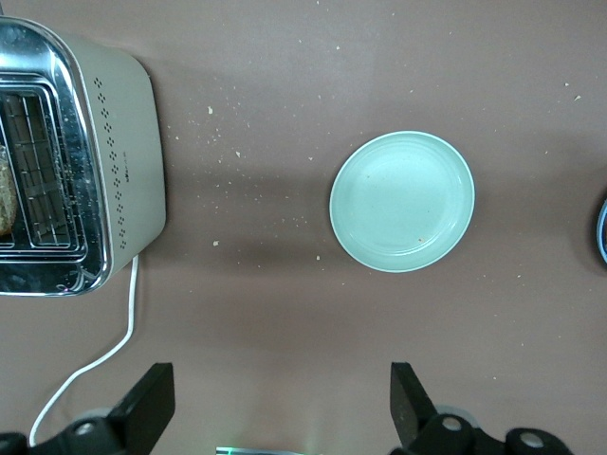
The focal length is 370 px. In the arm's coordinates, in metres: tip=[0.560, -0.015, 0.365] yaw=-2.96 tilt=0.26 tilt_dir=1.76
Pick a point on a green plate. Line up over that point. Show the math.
Green plate: pixel (401, 204)
Spot straight below the gripper: (298, 185)
Gap right in the image ≈ 0.146 m
Gap up in the image ≈ -0.028 m
Image right, in the arm's axes = (cos(yaw), sin(yaw)) = (cos(-2.96), sin(-2.96)) = (-0.984, -0.181)
Image up, in the arm's axes = (-sin(yaw), cos(yaw)) = (0.181, -0.984)
Move = gap right × image right + gap up × image up = 0.146 × (-0.984, -0.181) + (-0.028) × (0.181, -0.984) = (-0.149, 0.001) m
New position = tip + move = (0.560, -0.015) + (-0.149, 0.001) = (0.411, -0.014) m
Length of the move = √((-0.149)² + 0.001²) = 0.149 m
Lined up to begin with (within 0.02 m)? 0.149 ≥ 0.02, so no
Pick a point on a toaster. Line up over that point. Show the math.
Toaster: pixel (82, 175)
Spot straight below the gripper: (298, 185)
Gap right in the image ≈ -0.186 m
Gap up in the image ≈ 0.055 m
Image right, in the arm's axes = (cos(yaw), sin(yaw)) = (cos(-2.96), sin(-2.96)) = (-0.984, -0.181)
Image up, in the arm's axes = (-sin(yaw), cos(yaw)) = (0.181, -0.984)
Move = gap right × image right + gap up × image up = -0.186 × (-0.984, -0.181) + 0.055 × (0.181, -0.984) = (0.193, -0.020) m
New position = tip + move = (0.560, -0.015) + (0.193, -0.020) = (0.753, -0.035) m
Length of the move = √(0.193² + (-0.020)²) = 0.194 m
Lined up to begin with (within 0.02 m)? 0.194 ≥ 0.02, so no
